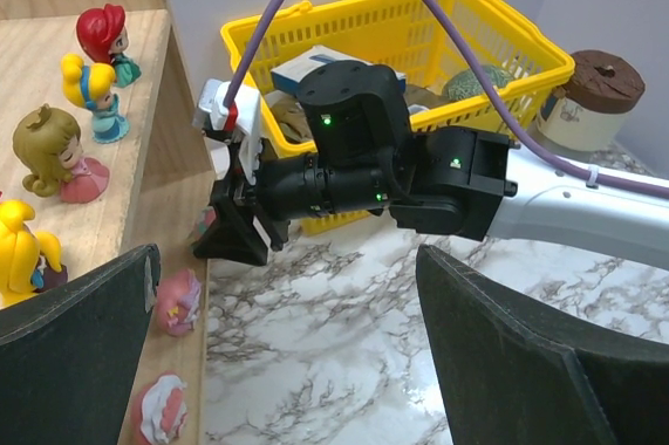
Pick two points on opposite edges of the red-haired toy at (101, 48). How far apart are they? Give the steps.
Actual size ≈ 2.9 cm
Endpoints: (86, 53), (128, 42)
Apparent size = √((128 - 86)² + (53 - 42)²) = 43 px
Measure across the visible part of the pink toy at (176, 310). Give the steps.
Actual size ≈ 6.2 cm
Endpoints: (174, 335), (180, 271)
Apparent size = √((180 - 174)² + (335 - 271)²) = 64 px
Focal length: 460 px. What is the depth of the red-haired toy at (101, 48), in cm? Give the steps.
Depth = focal length · actual size / apparent size = 460 · 2.9 / 43 = 31.0 cm
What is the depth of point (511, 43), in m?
0.73
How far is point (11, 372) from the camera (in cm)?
7.7
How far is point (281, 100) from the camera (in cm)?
75.0
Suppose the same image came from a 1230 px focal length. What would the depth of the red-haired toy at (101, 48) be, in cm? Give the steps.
Depth = focal length · actual size / apparent size = 1230 · 2.9 / 43 = 83.0 cm
